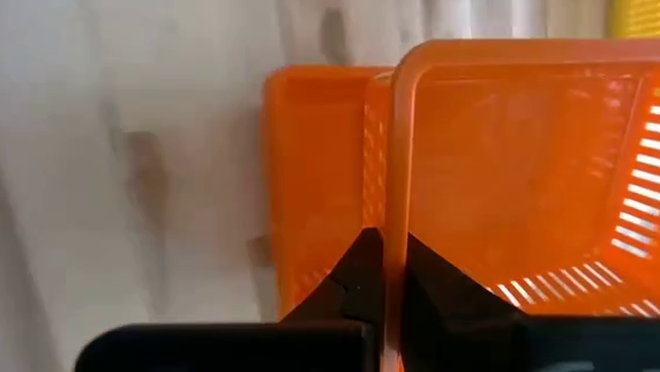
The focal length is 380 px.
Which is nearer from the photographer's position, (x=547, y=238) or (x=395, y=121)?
(x=395, y=121)

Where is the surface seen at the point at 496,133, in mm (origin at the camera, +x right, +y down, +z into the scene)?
(82, -26, 178)

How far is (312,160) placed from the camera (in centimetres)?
20.9

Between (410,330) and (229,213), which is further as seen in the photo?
(229,213)

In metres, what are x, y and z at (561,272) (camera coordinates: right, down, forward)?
(0.128, 0.048, 0.200)

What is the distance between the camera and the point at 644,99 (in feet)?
0.612

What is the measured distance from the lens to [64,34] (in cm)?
15.9

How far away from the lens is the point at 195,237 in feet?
0.636

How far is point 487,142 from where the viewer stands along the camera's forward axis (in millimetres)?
178

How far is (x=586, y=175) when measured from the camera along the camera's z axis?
196 millimetres

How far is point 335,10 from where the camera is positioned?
0.680ft

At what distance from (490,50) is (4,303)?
0.207m

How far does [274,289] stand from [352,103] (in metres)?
0.115

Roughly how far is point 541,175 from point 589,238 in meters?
0.053

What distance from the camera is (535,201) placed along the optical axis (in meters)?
0.194

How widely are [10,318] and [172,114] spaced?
0.109 m

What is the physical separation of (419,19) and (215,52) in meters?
0.129

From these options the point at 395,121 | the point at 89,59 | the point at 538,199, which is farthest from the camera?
the point at 538,199

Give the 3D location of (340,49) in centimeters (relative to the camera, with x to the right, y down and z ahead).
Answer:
(0.6, -7.8, 21.2)

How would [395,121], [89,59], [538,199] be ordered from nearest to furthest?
[395,121]
[89,59]
[538,199]

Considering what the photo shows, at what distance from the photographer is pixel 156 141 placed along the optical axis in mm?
179

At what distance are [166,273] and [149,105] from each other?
0.082m

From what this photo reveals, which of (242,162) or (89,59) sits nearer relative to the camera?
(89,59)
